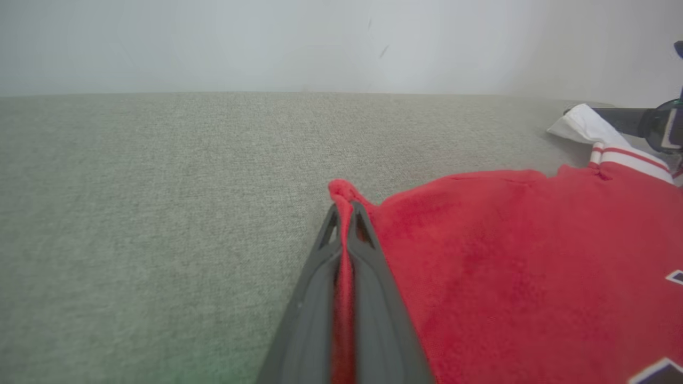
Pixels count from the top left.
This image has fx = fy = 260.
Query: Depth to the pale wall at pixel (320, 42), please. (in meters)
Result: around 0.359 meters
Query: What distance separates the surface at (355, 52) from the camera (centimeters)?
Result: around 38.1 centimeters
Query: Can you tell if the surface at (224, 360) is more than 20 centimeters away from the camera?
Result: no
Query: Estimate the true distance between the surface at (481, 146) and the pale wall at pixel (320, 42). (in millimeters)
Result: around 269 millimeters
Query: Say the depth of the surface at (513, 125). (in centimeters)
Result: around 26.7 centimeters
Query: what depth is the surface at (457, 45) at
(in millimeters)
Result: around 418 millimeters
